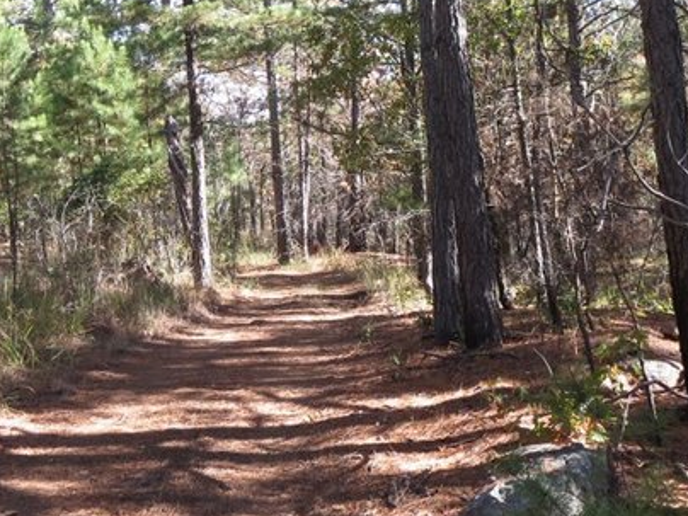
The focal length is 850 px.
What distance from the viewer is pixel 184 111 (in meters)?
19.7

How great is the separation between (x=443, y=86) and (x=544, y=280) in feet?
7.09

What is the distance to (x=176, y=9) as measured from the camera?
15880 millimetres

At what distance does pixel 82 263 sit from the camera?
39.3ft

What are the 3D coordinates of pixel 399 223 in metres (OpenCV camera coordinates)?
(0.91, -0.59, 14.71)

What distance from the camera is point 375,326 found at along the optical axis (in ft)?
37.9

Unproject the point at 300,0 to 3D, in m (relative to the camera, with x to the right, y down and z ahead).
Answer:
(-1.13, -6.70, 21.87)

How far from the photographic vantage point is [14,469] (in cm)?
592

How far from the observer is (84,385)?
27.5ft

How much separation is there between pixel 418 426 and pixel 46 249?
7127mm

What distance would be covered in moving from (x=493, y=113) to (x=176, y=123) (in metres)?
12.2

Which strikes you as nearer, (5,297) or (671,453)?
(671,453)

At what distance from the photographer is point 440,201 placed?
344 inches

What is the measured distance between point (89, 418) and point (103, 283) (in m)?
5.29

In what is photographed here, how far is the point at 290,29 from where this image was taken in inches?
688

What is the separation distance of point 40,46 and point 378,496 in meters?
21.7

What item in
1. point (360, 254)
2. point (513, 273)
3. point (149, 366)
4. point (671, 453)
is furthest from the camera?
point (360, 254)

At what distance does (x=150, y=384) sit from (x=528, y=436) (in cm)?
448

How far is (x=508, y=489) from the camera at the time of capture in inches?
175

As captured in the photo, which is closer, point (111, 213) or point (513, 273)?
point (513, 273)

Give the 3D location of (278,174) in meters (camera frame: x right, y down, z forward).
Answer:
(-2.16, -2.74, 27.85)

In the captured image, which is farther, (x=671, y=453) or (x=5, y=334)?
(x=5, y=334)

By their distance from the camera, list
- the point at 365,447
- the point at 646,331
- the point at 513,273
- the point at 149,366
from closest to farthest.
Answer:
the point at 365,447
the point at 646,331
the point at 149,366
the point at 513,273
